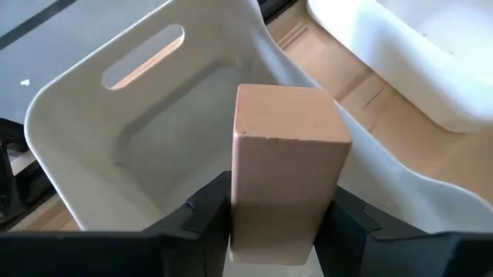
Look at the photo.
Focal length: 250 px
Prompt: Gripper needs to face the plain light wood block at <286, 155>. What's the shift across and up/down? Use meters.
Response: right: 0.000 m, then up: 0.029 m

